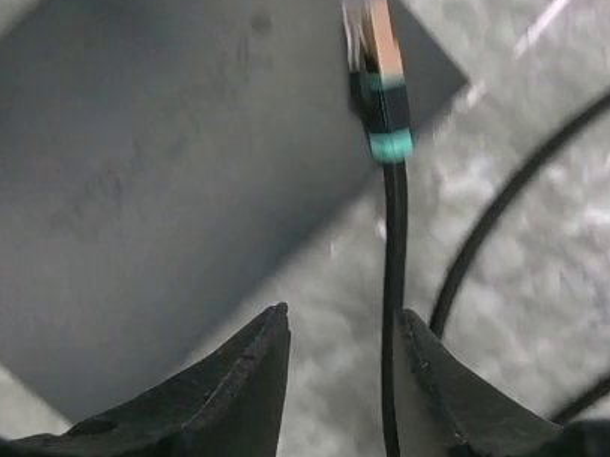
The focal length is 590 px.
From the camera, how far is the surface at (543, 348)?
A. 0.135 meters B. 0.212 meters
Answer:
B
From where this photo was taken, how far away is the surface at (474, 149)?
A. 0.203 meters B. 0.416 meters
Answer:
A
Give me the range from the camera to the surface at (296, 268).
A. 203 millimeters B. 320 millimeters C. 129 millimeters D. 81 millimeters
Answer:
A
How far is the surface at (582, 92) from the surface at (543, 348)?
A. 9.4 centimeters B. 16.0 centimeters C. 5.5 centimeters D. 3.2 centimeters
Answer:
A
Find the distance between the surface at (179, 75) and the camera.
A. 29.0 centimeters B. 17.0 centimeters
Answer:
B
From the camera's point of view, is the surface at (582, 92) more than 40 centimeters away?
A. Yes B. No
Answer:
B
